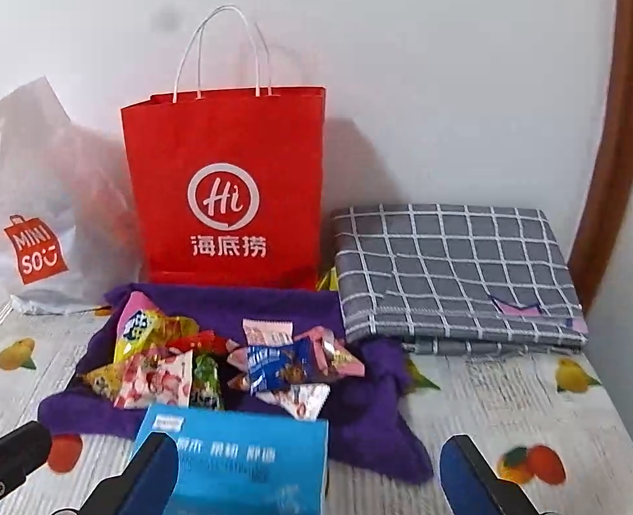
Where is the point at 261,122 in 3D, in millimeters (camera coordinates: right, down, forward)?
(-58, -147, 417)

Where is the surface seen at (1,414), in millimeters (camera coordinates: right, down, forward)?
(-367, 162, 334)

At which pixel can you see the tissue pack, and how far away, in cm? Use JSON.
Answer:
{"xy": [235, 475], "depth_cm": 25.3}

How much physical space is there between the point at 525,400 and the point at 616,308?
323 mm

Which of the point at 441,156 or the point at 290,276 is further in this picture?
the point at 441,156

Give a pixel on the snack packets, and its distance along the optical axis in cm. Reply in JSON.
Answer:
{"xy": [206, 376], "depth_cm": 36.1}

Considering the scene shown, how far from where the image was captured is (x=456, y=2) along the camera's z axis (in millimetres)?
462

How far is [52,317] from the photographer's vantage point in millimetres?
496

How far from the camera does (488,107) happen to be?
0.534 m

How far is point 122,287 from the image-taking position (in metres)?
0.489

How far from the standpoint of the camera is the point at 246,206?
464mm

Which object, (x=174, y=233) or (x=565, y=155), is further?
(x=565, y=155)

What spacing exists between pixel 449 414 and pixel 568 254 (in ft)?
1.496

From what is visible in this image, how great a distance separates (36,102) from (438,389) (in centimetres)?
57.2

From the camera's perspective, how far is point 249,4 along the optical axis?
46.7 centimetres

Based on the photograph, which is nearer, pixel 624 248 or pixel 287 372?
pixel 287 372

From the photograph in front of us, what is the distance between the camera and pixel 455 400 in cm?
39.8

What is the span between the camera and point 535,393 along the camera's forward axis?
406mm

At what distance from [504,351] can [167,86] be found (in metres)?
0.575
